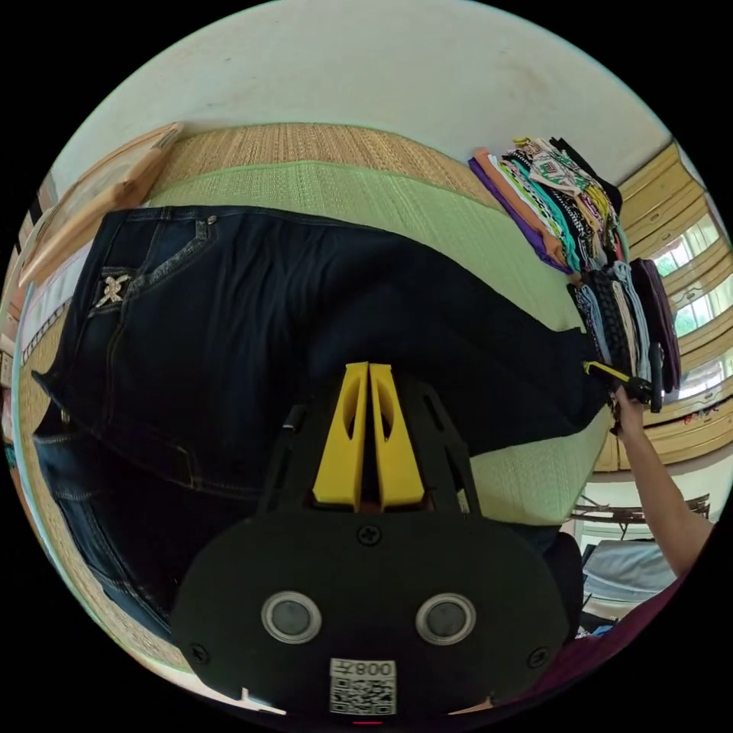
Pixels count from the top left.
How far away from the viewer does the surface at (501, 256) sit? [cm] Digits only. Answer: 43.4
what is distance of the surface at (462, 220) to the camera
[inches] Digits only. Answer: 16.0
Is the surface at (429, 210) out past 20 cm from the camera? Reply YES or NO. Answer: YES
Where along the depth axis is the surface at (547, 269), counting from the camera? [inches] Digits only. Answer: 22.2
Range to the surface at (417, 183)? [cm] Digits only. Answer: 38.6
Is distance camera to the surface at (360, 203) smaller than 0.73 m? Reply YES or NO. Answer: YES
